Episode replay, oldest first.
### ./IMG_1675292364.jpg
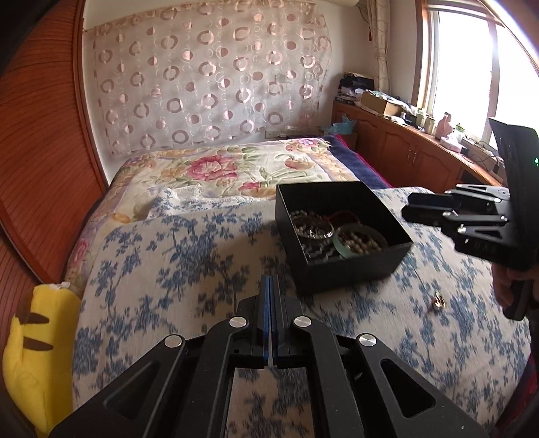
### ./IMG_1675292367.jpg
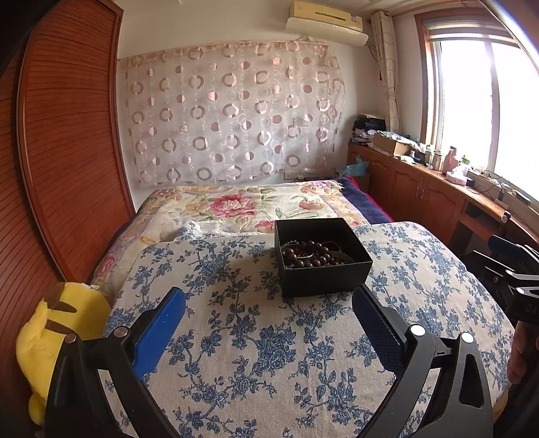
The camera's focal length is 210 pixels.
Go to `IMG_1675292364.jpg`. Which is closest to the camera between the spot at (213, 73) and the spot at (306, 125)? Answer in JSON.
{"estimate": "spot at (213, 73)"}
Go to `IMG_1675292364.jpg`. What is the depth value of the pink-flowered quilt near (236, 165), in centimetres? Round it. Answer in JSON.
{"estimate_cm": 105}
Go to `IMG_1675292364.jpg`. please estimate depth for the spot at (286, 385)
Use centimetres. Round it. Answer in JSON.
{"estimate_cm": 14}
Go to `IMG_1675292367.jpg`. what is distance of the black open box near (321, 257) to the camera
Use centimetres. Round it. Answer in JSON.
{"estimate_cm": 30}
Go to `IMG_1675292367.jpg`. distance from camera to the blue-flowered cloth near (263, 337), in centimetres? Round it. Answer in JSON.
{"estimate_cm": 23}
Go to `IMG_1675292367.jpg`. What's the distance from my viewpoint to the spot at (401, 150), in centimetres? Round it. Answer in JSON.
{"estimate_cm": 145}
